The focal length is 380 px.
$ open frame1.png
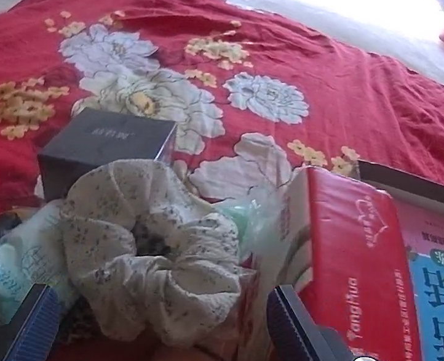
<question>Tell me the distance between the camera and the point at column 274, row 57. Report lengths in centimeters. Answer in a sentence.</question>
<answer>In camera coordinates, the point at column 274, row 57 has a depth of 54.2 centimeters.</answer>
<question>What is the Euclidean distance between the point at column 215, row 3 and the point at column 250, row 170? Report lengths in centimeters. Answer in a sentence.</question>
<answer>The distance separating the point at column 215, row 3 and the point at column 250, row 170 is roughly 40.9 centimeters.</answer>
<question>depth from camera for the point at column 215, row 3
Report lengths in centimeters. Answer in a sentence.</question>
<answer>The estimated depth of the point at column 215, row 3 from the camera is 60.9 centimeters.</answer>
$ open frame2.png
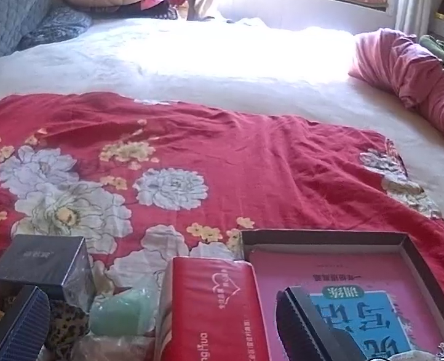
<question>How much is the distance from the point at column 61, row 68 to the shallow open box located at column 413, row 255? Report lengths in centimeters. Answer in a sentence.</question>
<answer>The straight-line distance between the point at column 61, row 68 and the shallow open box located at column 413, row 255 is 96.5 centimeters.</answer>
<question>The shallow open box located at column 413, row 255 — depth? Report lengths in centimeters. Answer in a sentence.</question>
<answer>The camera sees the shallow open box located at column 413, row 255 at a depth of 42.4 centimeters.</answer>
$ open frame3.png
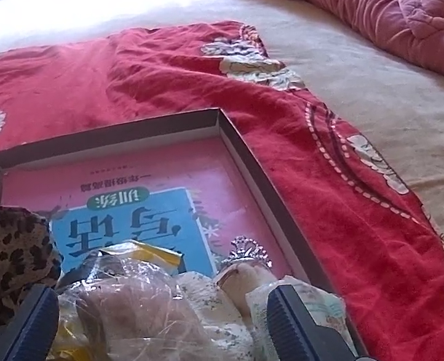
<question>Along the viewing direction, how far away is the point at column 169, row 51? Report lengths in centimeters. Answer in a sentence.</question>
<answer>In this image, the depth of the point at column 169, row 51 is roughly 57.6 centimeters.</answer>
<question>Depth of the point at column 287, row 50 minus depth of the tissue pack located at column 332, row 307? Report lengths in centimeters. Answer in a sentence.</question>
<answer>Measured from the camera, the point at column 287, row 50 sits behind the tissue pack located at column 332, row 307 by 41.5 centimeters.</answer>
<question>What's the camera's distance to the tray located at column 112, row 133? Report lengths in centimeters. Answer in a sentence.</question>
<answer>The tray located at column 112, row 133 has a depth from the camera of 33.7 centimeters.</answer>
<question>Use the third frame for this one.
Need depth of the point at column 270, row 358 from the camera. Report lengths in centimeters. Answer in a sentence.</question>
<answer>The depth of the point at column 270, row 358 is 14.7 centimeters.</answer>
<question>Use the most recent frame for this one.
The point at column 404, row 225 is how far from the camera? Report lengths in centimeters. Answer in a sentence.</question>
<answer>The distance from the camera to the point at column 404, row 225 is 25.9 centimeters.</answer>
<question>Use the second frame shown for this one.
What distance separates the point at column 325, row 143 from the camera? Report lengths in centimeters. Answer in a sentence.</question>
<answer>The depth at the point at column 325, row 143 is 70.3 centimeters.</answer>
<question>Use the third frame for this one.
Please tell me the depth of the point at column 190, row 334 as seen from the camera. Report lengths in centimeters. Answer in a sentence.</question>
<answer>The estimated depth of the point at column 190, row 334 from the camera is 13.9 centimeters.</answer>
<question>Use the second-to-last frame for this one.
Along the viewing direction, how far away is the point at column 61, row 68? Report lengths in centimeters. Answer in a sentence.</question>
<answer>The photo places the point at column 61, row 68 at a depth of 96.8 centimeters.</answer>
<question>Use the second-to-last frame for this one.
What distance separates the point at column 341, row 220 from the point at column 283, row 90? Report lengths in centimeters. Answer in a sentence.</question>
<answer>The point at column 341, row 220 and the point at column 283, row 90 are 54.1 centimeters apart.</answer>
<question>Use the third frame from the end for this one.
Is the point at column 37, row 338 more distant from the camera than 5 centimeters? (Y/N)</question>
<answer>Y</answer>
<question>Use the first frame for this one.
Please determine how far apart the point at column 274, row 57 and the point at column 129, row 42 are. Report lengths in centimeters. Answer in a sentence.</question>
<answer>A straight line from the point at column 274, row 57 to the point at column 129, row 42 would be 21.2 centimeters long.</answer>
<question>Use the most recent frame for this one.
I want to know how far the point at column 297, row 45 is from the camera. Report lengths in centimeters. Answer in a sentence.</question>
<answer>Along the camera's viewing axis, the point at column 297, row 45 is 60.4 centimeters out.</answer>
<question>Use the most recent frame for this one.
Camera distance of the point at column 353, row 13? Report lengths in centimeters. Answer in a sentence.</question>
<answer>Measured from the camera, the point at column 353, row 13 is 66.8 centimeters away.</answer>
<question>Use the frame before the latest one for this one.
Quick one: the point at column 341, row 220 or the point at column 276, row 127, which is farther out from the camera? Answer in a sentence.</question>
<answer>Comparing the point at column 276, row 127 with the point at column 341, row 220, the object at greater depth is the point at column 276, row 127.</answer>
